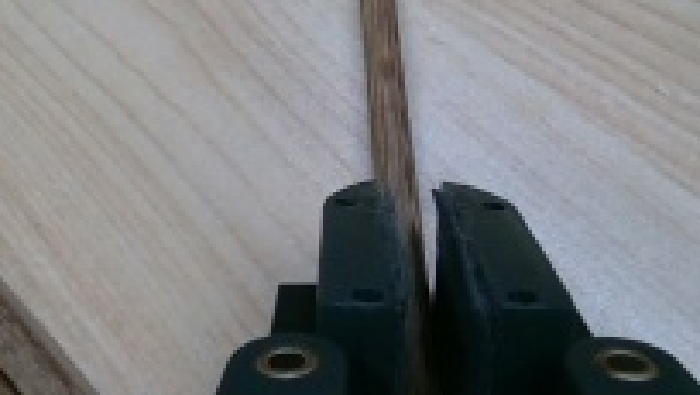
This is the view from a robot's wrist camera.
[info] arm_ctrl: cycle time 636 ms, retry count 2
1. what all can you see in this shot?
a thin brown stick between two black gripper jaws, over a pale wooden surface, with a bit of darker brown at the lower left edge.
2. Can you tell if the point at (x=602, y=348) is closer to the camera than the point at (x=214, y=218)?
yes
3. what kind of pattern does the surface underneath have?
it has streaky wood grain lines running diagonally across it.
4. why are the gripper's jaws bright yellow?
they're not, they're black
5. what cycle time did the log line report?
636 ms
